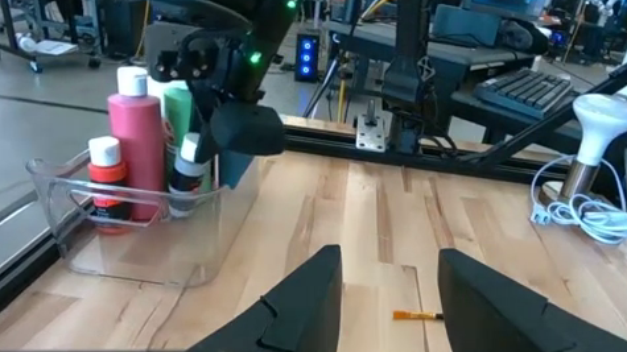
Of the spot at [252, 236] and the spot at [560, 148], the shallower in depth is the spot at [252, 236].
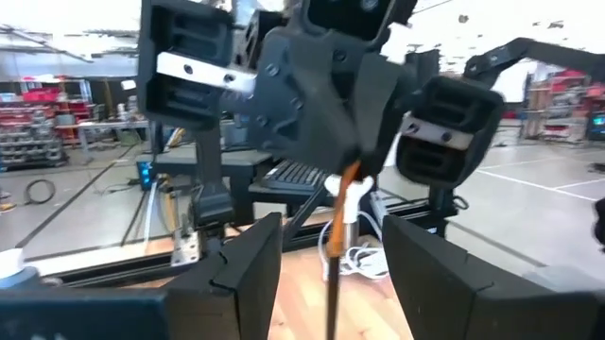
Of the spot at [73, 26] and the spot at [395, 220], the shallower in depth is the spot at [395, 220].
